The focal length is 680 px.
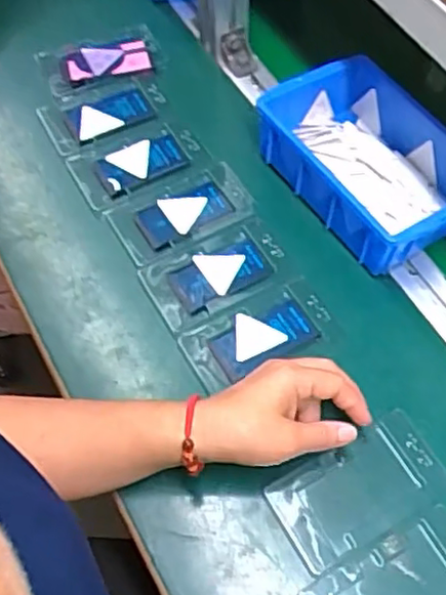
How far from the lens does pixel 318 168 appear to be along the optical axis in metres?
0.601

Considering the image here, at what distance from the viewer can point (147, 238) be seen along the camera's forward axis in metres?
0.634

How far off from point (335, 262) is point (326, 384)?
0.534 ft

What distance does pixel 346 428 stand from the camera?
0.495 metres

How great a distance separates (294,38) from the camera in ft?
3.021

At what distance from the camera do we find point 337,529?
494 mm

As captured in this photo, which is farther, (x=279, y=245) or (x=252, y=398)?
(x=279, y=245)

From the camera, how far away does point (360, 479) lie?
0.512 m

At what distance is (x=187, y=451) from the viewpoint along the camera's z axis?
0.466m

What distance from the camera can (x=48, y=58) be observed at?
750 millimetres

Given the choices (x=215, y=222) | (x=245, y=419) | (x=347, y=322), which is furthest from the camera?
(x=215, y=222)

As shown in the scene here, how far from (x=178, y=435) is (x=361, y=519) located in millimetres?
152

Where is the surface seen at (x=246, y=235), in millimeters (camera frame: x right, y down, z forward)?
(22, -57, 625)

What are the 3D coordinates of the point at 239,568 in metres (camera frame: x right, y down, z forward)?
(0.012, 0.195, 0.484)

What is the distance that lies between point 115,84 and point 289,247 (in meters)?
0.273

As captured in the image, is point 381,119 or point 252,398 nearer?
point 252,398

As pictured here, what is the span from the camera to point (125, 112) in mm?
713

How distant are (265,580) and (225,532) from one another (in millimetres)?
44

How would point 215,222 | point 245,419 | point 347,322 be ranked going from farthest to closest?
point 215,222
point 347,322
point 245,419

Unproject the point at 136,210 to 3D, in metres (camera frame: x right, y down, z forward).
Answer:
(-0.080, -0.081, 0.645)

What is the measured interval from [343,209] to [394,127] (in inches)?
5.77

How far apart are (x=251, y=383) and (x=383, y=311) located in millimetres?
168

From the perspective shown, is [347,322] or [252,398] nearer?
[252,398]
